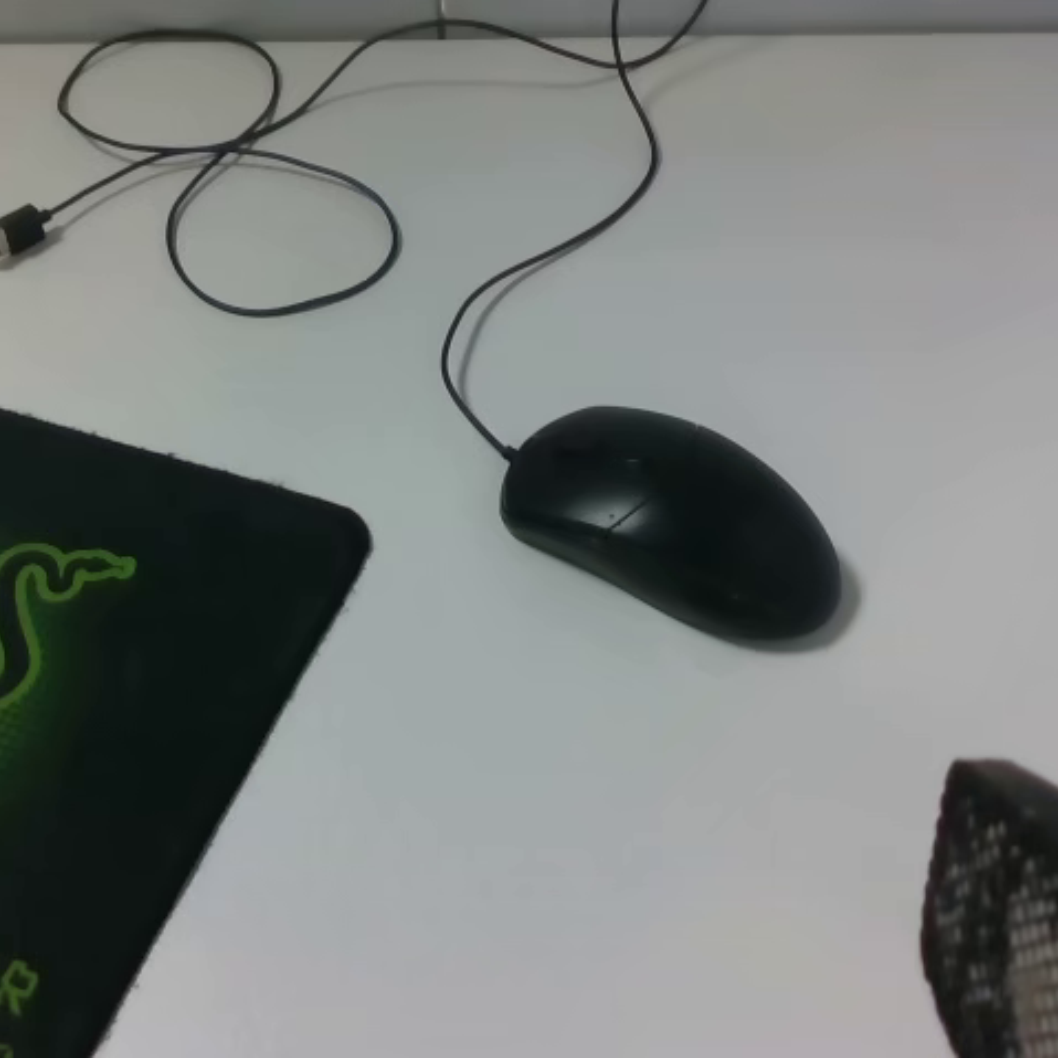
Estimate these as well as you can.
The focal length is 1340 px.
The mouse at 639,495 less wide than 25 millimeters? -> no
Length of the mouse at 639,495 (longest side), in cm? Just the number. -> 11
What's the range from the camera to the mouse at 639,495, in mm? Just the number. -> 421
